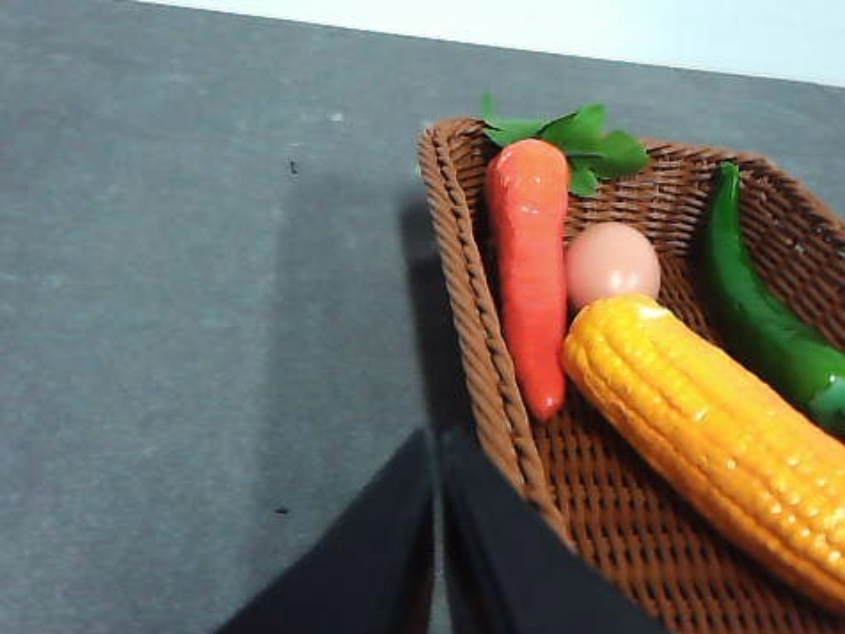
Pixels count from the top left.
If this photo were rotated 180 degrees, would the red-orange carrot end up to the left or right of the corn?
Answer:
right
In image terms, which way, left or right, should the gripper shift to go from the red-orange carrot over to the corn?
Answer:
right
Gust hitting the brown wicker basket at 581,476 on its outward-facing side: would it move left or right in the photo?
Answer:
left
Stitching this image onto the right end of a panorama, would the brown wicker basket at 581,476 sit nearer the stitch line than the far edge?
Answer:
no
